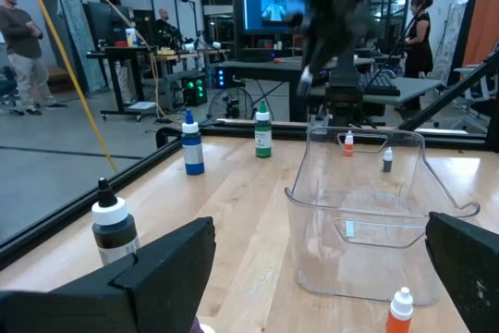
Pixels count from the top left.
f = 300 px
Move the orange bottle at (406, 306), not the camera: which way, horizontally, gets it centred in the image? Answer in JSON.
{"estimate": "left"}

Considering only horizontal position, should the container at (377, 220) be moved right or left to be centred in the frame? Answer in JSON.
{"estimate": "left"}

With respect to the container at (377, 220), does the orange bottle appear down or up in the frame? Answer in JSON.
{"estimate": "down"}

